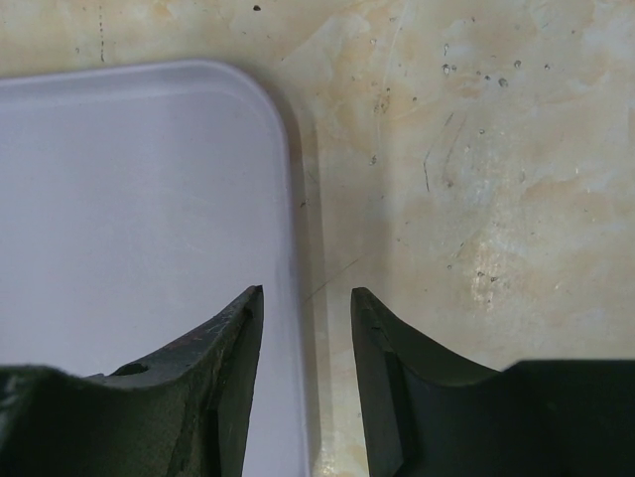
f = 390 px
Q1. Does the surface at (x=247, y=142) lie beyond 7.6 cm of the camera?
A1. yes

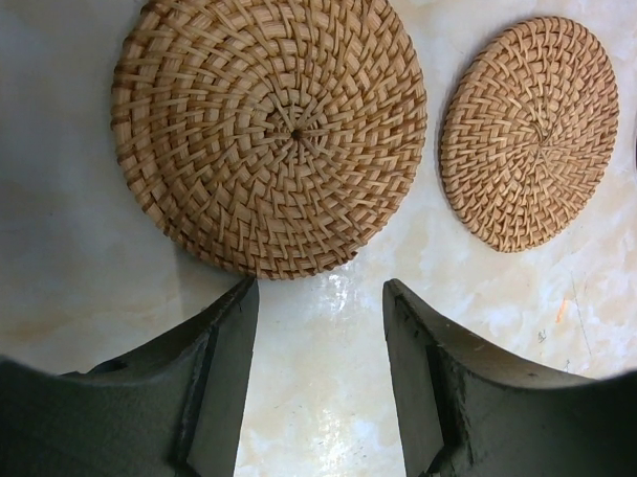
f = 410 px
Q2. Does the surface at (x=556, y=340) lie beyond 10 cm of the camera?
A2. yes

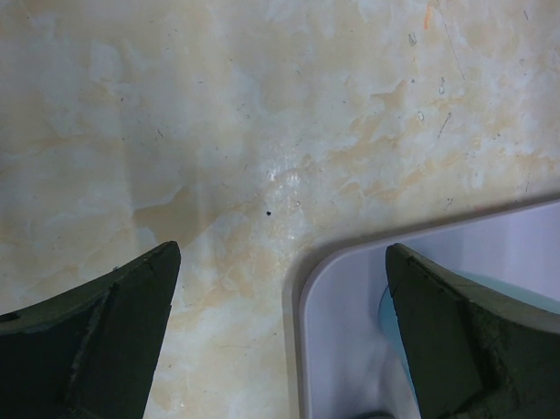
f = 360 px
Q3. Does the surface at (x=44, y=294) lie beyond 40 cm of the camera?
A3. no

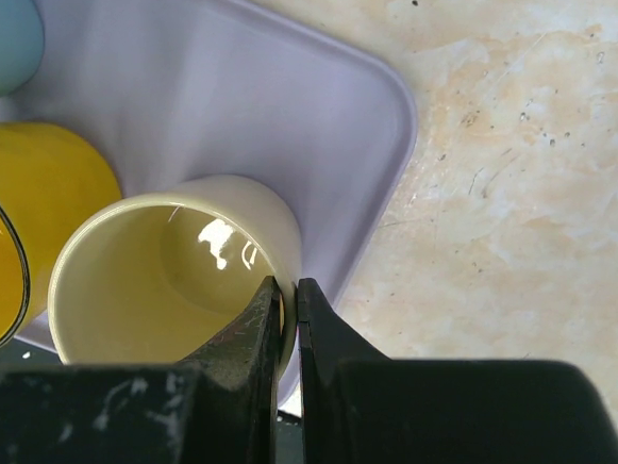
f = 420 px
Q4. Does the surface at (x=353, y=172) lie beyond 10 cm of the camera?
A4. yes

